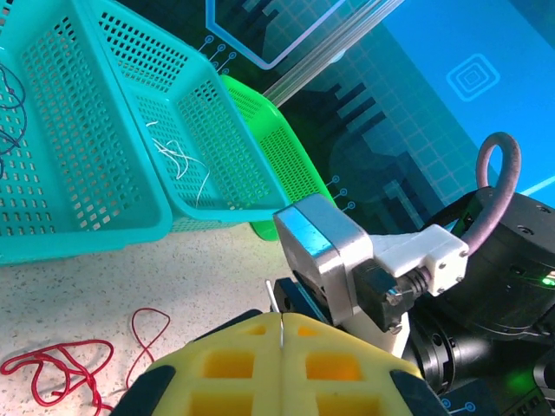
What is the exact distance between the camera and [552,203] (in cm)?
60.2

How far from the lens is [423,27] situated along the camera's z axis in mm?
715

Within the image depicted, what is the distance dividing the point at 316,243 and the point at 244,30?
2.150 ft

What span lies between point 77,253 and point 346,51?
762 mm

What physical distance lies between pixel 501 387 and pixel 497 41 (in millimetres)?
688

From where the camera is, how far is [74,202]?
1.125ft

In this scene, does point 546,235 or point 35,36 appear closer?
point 546,235

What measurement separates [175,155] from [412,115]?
501 millimetres

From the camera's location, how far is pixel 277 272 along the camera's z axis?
2.035ft

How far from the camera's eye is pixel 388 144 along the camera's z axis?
749 millimetres

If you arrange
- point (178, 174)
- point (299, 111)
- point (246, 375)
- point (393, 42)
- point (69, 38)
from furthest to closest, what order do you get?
point (299, 111) > point (393, 42) > point (178, 174) > point (69, 38) > point (246, 375)

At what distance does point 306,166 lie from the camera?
0.816 meters

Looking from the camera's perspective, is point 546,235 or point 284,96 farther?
point 284,96

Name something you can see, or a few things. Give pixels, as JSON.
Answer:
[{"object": "thin white cable", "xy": [275, 299]}]

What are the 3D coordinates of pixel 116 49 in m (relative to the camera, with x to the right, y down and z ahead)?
(-0.242, -0.238, 0.503)

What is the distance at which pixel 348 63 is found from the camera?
798 millimetres

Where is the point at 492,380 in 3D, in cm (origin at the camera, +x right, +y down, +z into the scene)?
(13.2, 10.6, 20.5)

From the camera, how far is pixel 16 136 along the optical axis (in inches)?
13.74
